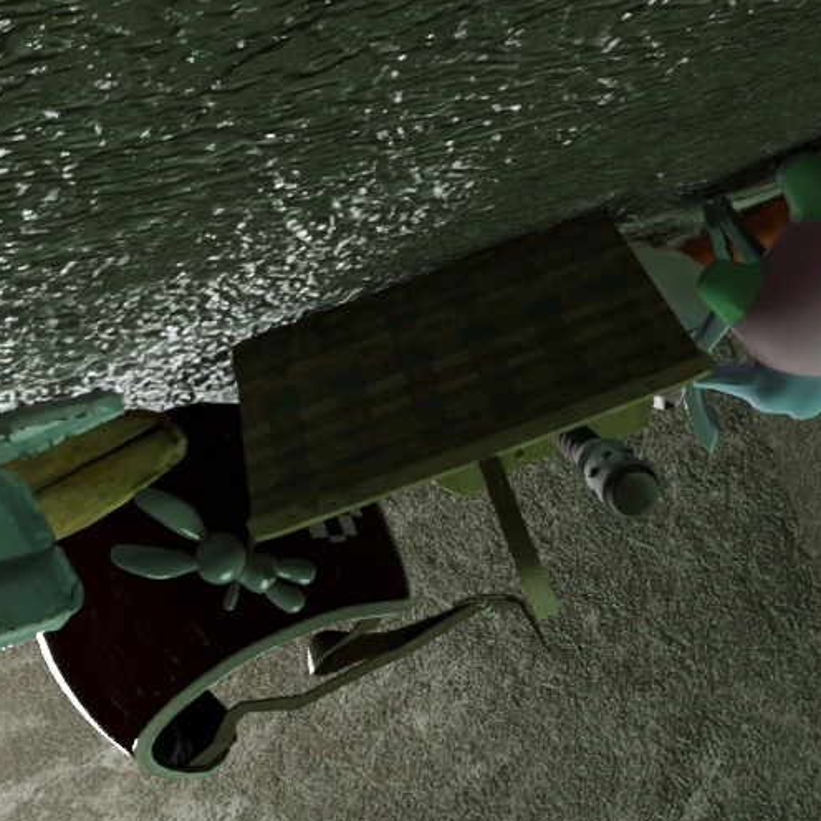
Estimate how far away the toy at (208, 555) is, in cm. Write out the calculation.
Edge pixels: (134, 502), (312, 583)
Physical size: about 10.7 cm
Apparent size = sqrt((312 - 134)^2 + (583 - 502)^2) = 196 px
Focal length: about 1520 px
Depth = focal length * physical size / apparent size = 1520 * 10.7 / 196 = 83.0 cm
